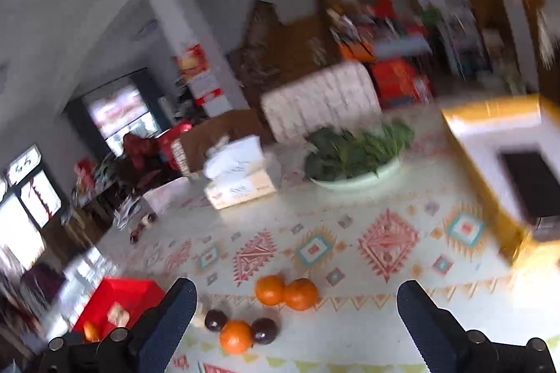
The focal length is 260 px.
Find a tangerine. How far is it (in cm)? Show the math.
Location: (301, 294)
Opposite edges: (286, 303), (315, 286)
Size in the image = √((315 - 286)² + (303 - 286)²) = 34 px
Real size ≈ 3.3 cm
Distance from the camera = focal length · real size / size in the image = 260 · 3.3 / 34 = 25.2 cm
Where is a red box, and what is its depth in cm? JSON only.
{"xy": [118, 288], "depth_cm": 42.7}
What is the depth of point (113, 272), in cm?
51.6
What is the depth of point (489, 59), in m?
2.152
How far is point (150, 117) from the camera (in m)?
5.724
